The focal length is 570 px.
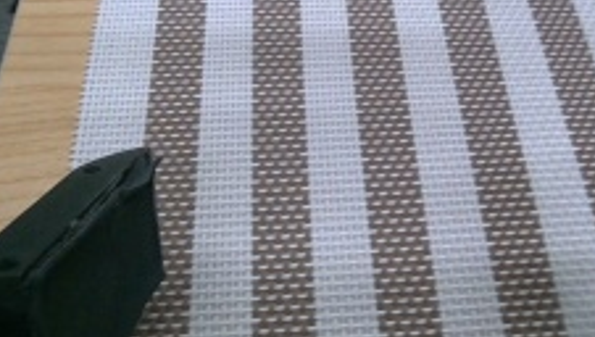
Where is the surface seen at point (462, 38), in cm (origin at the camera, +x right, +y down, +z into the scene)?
(3.9, -3.1, 13.2)

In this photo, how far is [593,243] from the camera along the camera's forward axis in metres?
0.108

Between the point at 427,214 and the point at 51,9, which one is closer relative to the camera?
the point at 427,214

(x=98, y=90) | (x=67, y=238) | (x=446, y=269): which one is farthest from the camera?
(x=98, y=90)

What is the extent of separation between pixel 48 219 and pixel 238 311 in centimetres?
4.4

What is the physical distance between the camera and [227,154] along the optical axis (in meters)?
0.120

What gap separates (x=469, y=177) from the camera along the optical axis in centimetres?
11.5

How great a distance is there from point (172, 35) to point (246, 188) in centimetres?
4.4

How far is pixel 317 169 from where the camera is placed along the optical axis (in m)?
0.118

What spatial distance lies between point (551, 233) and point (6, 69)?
0.402 feet

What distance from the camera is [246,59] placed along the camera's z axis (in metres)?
0.131

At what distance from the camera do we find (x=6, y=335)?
0.064 m

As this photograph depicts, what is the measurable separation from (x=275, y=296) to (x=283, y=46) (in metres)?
0.058

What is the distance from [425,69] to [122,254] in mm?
79

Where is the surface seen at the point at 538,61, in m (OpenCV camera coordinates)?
(0.056, -0.025, 0.128)

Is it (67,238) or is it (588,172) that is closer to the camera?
(67,238)

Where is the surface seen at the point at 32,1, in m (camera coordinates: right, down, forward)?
(-0.064, -0.041, 0.142)

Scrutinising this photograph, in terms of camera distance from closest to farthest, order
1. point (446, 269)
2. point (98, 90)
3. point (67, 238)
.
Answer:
point (67, 238) < point (446, 269) < point (98, 90)

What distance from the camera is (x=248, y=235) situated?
0.112 meters

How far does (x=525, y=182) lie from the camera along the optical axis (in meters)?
0.114

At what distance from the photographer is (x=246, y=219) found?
0.114 meters

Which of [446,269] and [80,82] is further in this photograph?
[80,82]

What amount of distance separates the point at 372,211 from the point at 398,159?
0.043 feet
